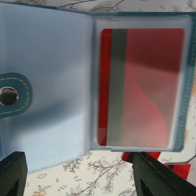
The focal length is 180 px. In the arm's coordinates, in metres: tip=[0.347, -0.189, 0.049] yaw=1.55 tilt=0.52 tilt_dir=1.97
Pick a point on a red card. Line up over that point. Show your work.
Red card: pixel (144, 81)
Where the gripper would land: (63, 142)
Error right in the picture ≈ 0.058 m
Error up in the picture ≈ 0.037 m
Picture right, in the arm's axes = (cos(yaw), sin(yaw)) = (cos(1.55), sin(1.55)) = (0.021, 1.000)
Picture up, in the arm's axes = (-sin(yaw), cos(yaw)) = (-1.000, 0.021)
Move = error right · picture right + error up · picture up = 0.058 · (0.021, 1.000) + 0.037 · (-1.000, 0.021) = (-0.036, 0.059) m
New position = tip + move = (0.347, -0.189) + (-0.036, 0.059) = (0.311, -0.130) m
Length of the move = √((-0.036)² + 0.059²) = 0.069 m
Lined up before the move (within 0.02 m)? 0.069 ≥ 0.02, so no
